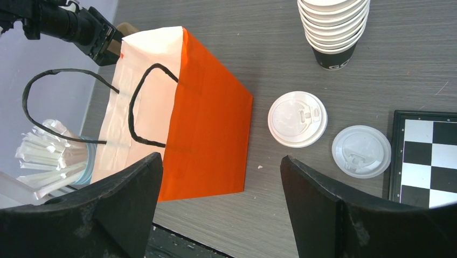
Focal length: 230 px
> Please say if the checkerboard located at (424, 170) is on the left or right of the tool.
Right
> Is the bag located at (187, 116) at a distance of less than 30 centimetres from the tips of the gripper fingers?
Yes
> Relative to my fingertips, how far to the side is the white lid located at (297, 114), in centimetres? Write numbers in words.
Right eleven centimetres
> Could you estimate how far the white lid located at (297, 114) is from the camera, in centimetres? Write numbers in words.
Thirty-six centimetres
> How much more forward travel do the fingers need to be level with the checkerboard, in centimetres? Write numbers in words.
Ten centimetres
